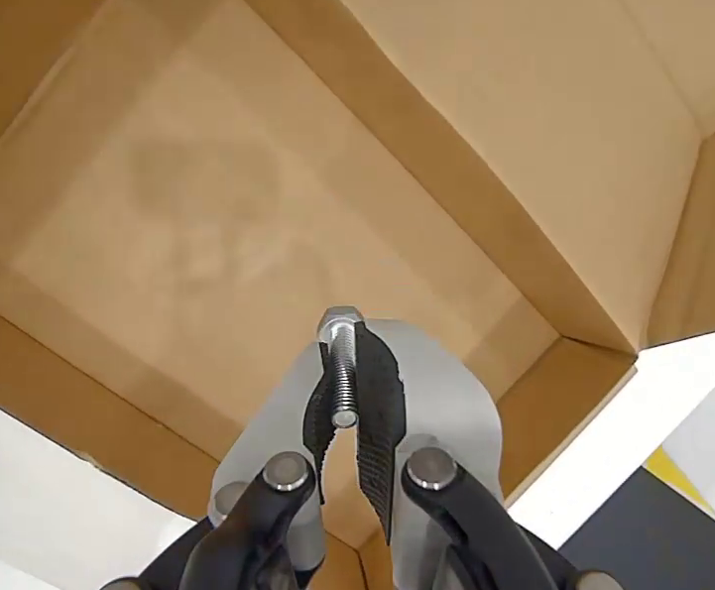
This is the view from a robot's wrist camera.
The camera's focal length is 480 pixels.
**Find the distance between the open brown cardboard box at (409, 105) and the camera.
[A] 34.7 cm
[B] 55.0 cm
[C] 87.4 cm
[D] 21.8 cm**
[D]

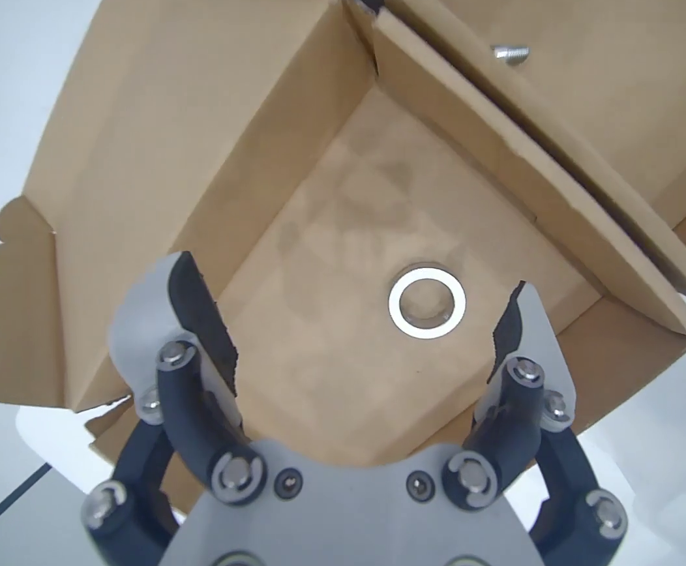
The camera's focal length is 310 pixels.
**Find the distance between the washer at (426, 308) and the camera.
[A] 72.7 cm
[B] 48.5 cm
[C] 32.4 cm
[D] 21.6 cm**
[D]

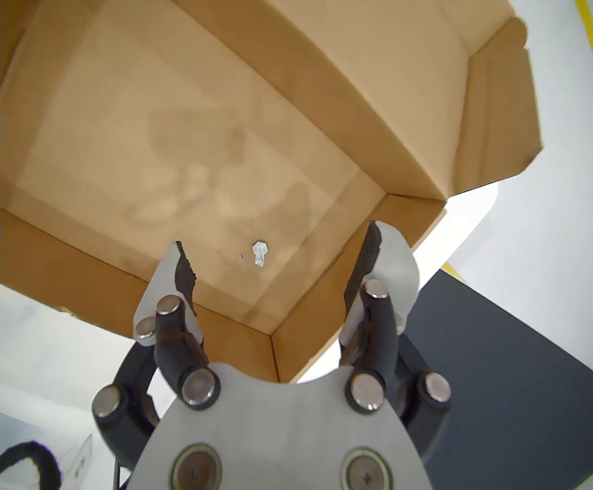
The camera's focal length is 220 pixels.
**Find the distance between the open brown cardboard box at (139, 116) and the camera.
[A] 3.8 cm
[B] 33.0 cm
[C] 16.1 cm
[D] 7.9 cm**
[C]

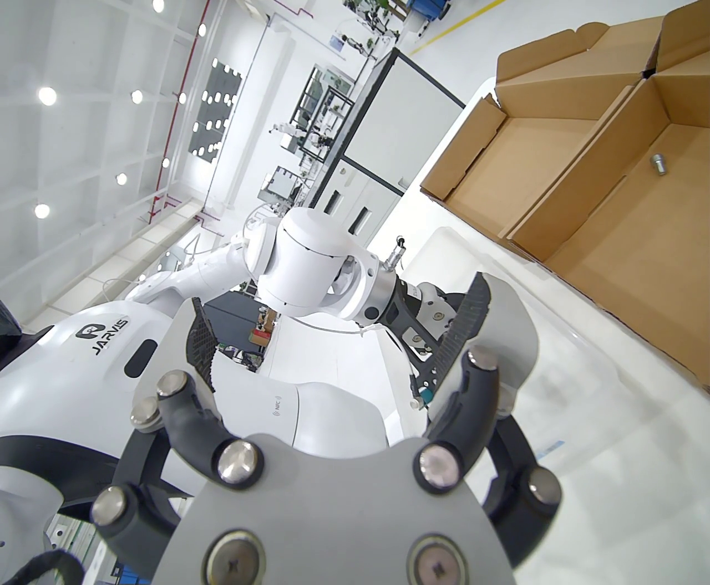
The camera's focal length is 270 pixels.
**Find the distance between the surface at (91, 37) and the camera.
[A] 327.9 cm
[B] 97.5 cm
[C] 178.8 cm**
[A]

